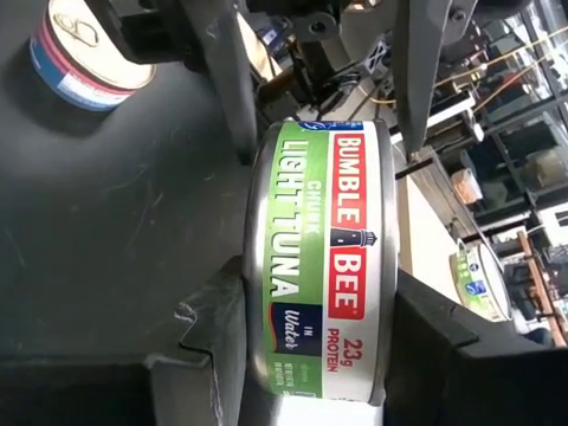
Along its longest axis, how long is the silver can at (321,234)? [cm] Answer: roughly 6.8cm
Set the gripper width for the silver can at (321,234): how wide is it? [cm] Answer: roughly 3.3cm
